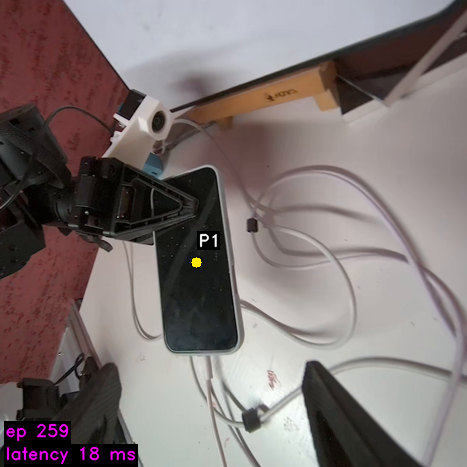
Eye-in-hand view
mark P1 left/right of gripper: Left.
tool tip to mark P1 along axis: 0.129 m.
